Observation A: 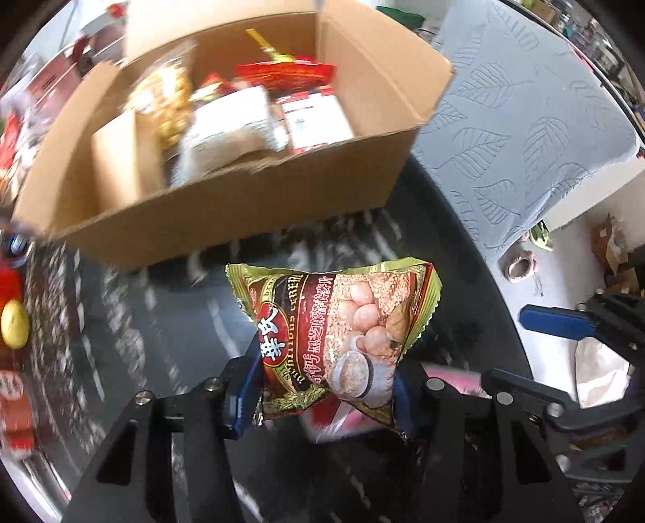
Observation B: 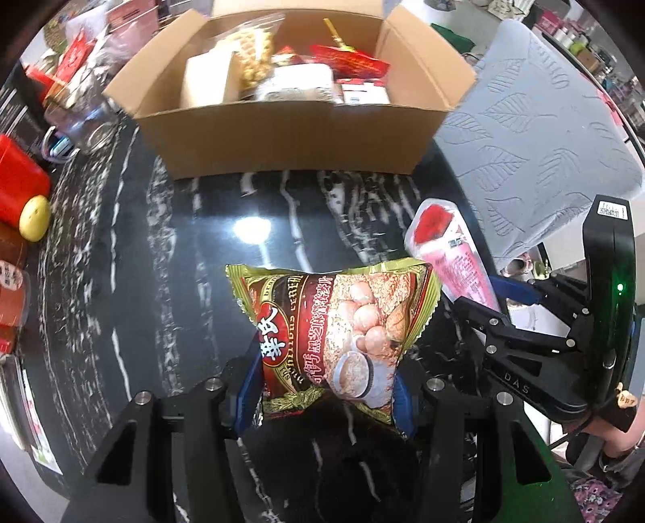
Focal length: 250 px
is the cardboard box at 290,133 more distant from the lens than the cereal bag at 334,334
yes
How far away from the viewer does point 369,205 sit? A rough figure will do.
0.21 meters
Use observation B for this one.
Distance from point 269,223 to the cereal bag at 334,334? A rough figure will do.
0.13 meters
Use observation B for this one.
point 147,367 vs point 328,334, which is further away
point 147,367
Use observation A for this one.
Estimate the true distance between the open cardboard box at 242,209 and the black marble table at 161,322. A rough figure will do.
0.11 meters
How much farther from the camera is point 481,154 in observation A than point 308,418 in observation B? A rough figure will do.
0.19 meters
